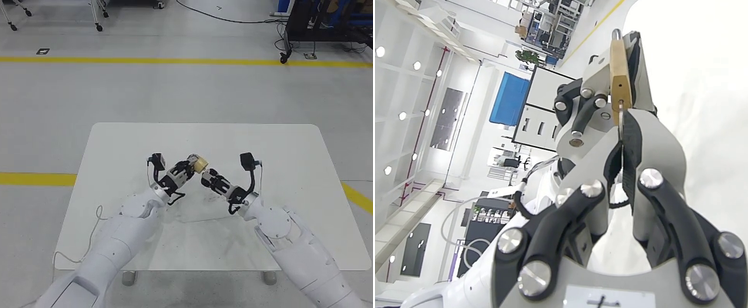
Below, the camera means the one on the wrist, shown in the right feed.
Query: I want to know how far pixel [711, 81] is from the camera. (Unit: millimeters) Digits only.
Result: 223
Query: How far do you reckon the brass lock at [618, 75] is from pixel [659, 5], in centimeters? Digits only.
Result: 38.6
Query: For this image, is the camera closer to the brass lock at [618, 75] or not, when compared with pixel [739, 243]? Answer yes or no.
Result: No.
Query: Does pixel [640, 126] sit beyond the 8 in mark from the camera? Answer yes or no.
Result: No.
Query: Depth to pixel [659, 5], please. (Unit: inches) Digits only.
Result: 14.7
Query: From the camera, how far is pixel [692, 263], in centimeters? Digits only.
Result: 5.9
